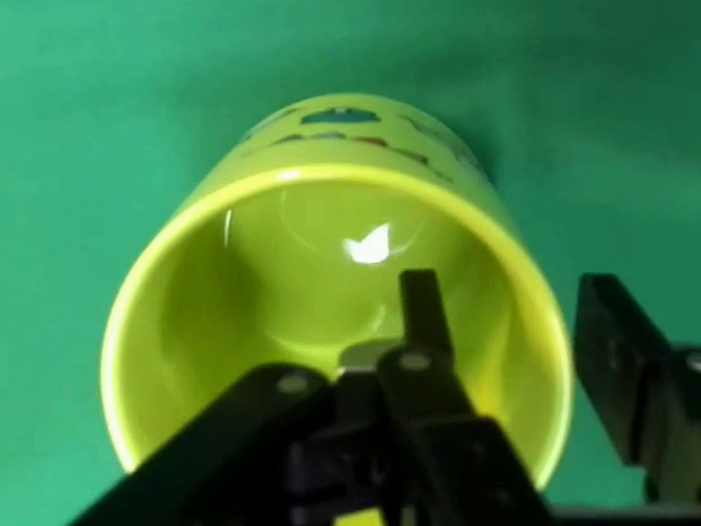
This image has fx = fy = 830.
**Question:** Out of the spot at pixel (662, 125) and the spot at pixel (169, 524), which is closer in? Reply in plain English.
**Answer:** That's the spot at pixel (169, 524).

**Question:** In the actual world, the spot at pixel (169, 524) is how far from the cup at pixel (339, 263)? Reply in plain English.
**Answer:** I'd say 15.1 centimetres.

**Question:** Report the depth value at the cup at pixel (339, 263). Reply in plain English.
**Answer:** I'd say 23.9 centimetres.

